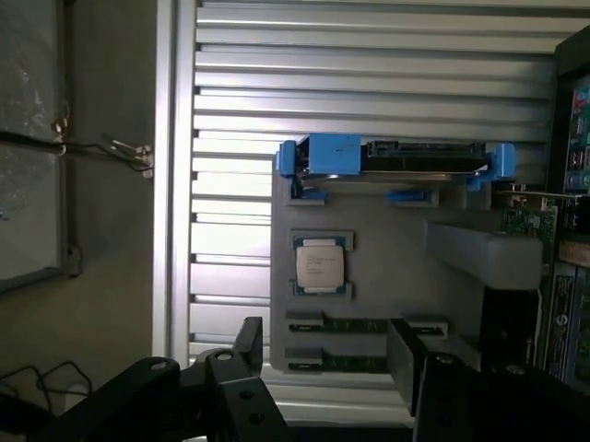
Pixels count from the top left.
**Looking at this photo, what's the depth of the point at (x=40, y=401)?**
122.4cm

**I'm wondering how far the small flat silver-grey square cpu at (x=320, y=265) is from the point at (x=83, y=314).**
115.9cm

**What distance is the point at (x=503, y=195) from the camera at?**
28.8cm

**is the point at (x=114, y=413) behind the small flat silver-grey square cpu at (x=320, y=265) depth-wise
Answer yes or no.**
No

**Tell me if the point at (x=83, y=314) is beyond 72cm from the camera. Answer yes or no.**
Yes

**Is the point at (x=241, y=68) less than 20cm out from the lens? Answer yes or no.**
No

